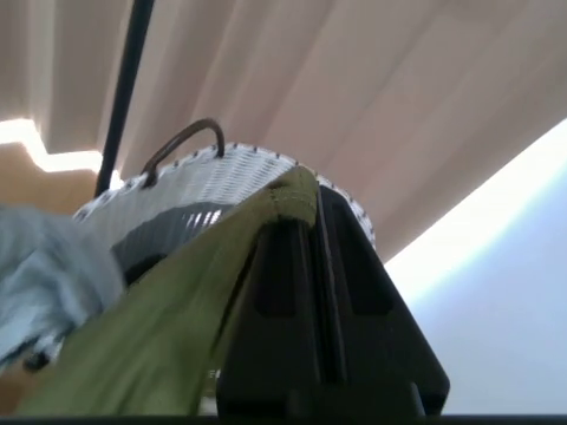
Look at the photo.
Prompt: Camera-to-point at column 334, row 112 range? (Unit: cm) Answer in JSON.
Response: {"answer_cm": 86.1}

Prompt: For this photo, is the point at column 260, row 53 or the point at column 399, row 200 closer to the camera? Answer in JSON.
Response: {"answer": "point at column 260, row 53"}

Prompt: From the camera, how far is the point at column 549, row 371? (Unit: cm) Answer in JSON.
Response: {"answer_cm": 61.7}

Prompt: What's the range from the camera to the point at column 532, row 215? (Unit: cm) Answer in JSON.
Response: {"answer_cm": 75.0}

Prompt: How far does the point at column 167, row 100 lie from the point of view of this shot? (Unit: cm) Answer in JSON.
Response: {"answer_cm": 86.5}

